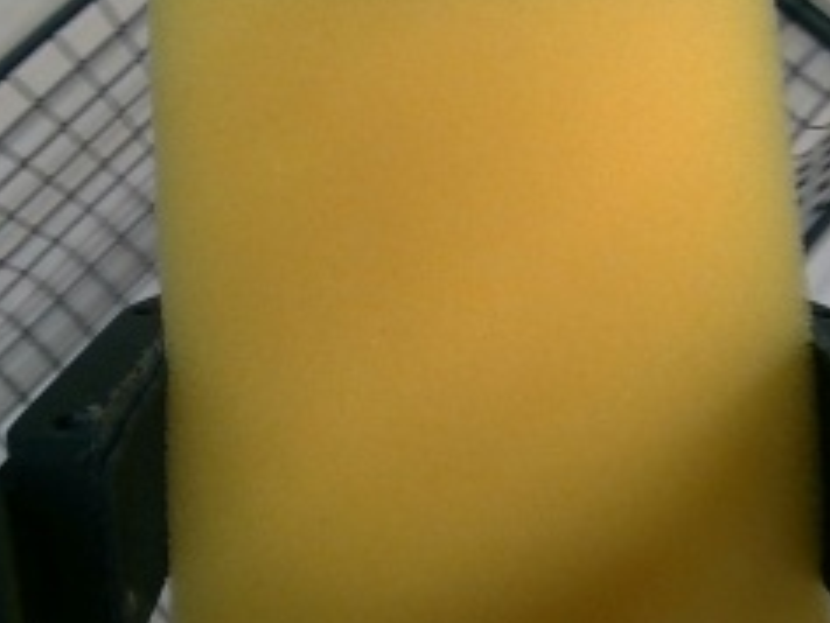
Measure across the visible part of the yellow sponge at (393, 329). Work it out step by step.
True span: about 6.4 cm
Edges: (166, 338), (806, 314)
Span in the image = sqrt((806 - 166)^2 + (338 - 314)^2) = 640 px
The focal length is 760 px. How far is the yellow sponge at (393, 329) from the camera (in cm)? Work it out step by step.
Depth = focal length * true span / span in the image = 760 * 6.4 / 640 = 7.6 cm
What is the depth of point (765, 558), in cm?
7.4
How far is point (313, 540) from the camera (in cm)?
7.2
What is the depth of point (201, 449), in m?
0.073
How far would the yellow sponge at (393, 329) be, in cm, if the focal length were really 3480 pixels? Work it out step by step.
Depth = focal length * true span / span in the image = 3480 * 6.4 / 640 = 34.8 cm
